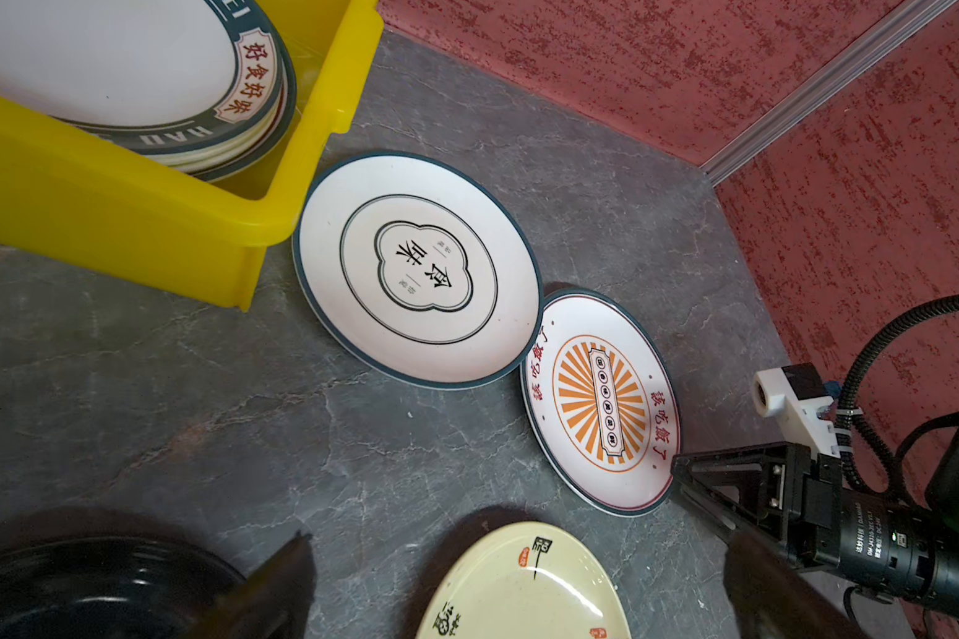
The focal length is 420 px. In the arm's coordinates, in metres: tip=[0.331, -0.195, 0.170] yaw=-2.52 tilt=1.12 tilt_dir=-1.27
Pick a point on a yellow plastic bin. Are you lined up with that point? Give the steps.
Yellow plastic bin: at (31, 186)
Where the gripper would land, going straight down: (333, 582)
Error right in the image: about -0.145 m
Error up in the image: about 0.110 m
Image right, in the arm's axes = (cos(yaw), sin(yaw)) = (cos(-2.52), sin(-2.52)) = (-0.813, -0.582)
Image up, in the arm's axes = (-sin(yaw), cos(yaw)) = (0.582, -0.813)
Move = error right * image right + error up * image up = -0.145 * (-0.813, -0.582) + 0.110 * (0.582, -0.813) = (0.182, -0.005) m
New position = tip + move = (0.331, -0.195) + (0.182, -0.005) = (0.513, -0.200) m
Length of the move = sqrt(0.182^2 + (-0.005)^2) = 0.182 m
Lined up (within 0.02 m)? 0.182 >= 0.02, so no
